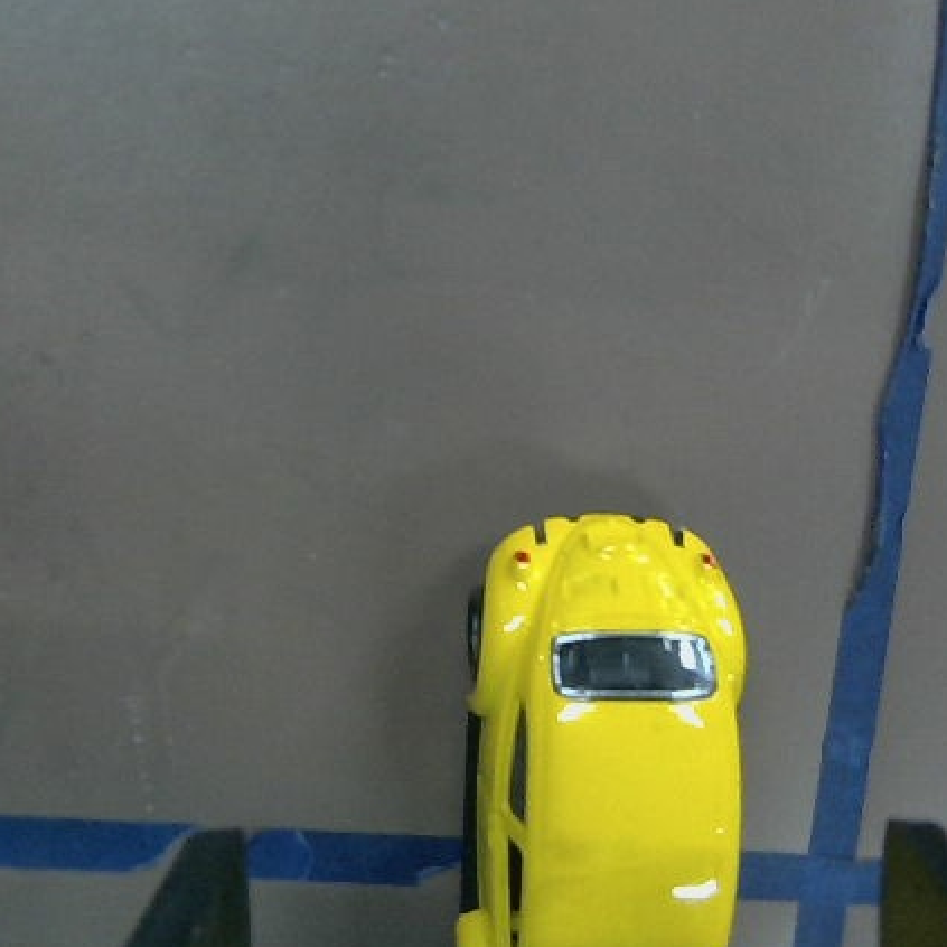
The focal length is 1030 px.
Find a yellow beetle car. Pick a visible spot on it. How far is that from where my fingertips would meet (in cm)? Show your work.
Where the fingertips would meet: pixel (560, 859), depth ≈ 16.0 cm
Yellow beetle car: pixel (603, 621), depth ≈ 16.6 cm
Ahead = object depth - fingertip depth = 16.6 - 16.0 = 0.6 cm
Right of the fingertips ≈ 0.7 cm
Down from the fingertips ≈ -3.6 cm
Straight-line distance = sqrt(ahead^2 + right^2 + down^2) = sqrt(0.6^2 + 0.7^2 + (-3.6)^2) = 3.7 cm
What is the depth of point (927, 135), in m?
0.19
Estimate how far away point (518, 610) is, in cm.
17.2
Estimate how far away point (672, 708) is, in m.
0.16
